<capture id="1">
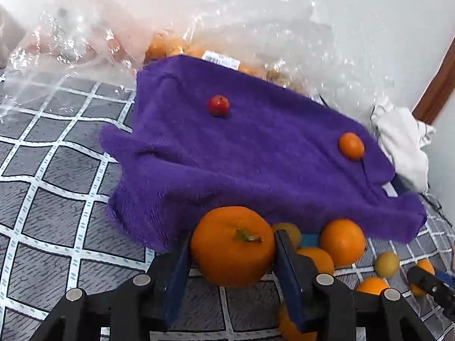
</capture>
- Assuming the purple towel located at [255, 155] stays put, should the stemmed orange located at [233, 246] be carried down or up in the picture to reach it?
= up
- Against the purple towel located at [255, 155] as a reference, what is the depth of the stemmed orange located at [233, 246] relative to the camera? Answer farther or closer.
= closer
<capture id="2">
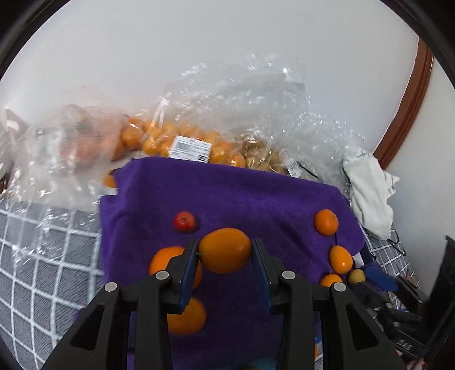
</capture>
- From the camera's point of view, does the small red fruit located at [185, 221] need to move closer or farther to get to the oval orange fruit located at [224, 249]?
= closer
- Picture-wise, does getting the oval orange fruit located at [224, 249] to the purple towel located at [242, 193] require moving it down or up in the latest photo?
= up
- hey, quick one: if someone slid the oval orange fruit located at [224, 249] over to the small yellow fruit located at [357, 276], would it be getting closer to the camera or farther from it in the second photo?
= farther
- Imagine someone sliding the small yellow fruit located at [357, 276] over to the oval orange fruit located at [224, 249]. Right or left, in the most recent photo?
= left
